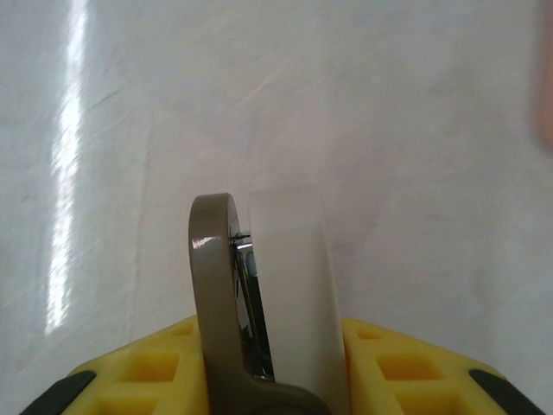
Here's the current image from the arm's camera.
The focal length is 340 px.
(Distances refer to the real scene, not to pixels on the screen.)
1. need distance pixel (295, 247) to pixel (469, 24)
around 14.1 cm
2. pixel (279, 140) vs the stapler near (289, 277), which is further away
pixel (279, 140)
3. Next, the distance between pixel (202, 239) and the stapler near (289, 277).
around 1.9 cm
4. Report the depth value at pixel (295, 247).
around 6.7 cm
